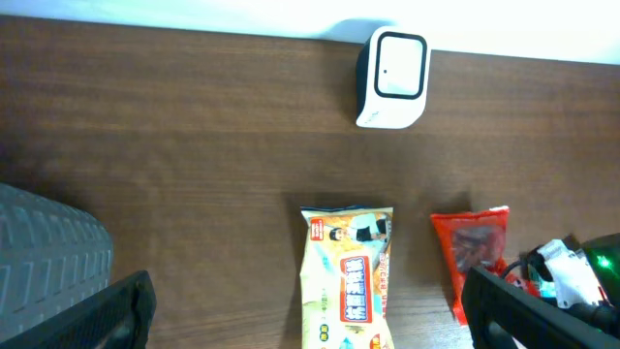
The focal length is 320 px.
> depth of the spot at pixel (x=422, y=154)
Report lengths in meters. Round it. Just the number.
0.50
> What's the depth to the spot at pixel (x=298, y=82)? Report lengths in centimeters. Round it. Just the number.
48
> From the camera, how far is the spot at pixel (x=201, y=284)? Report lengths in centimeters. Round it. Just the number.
40
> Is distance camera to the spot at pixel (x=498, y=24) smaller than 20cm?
No
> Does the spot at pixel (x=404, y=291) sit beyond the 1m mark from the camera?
No
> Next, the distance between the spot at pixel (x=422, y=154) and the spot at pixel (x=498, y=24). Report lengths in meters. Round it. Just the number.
0.23
